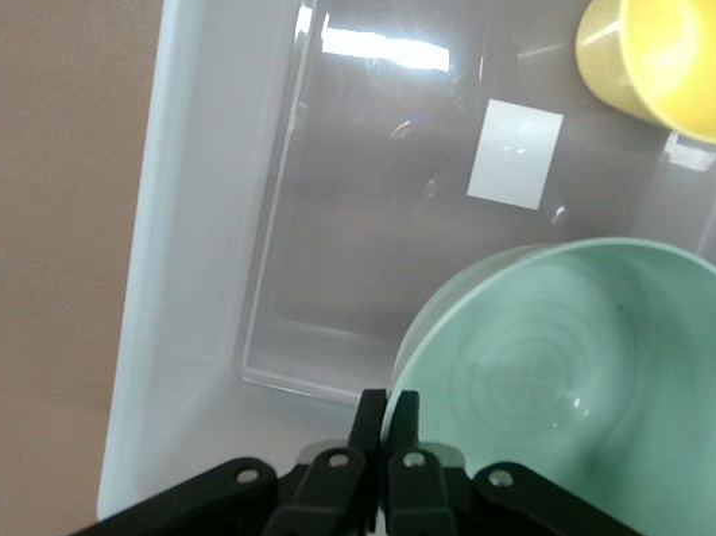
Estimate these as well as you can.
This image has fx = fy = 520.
required jaw opening for the small white label (millimetres)	36
depth reading for the small white label (millimetres)	246
distance between the small white label @ x=518, y=135 and the cup @ x=712, y=38 (millimetres)	91
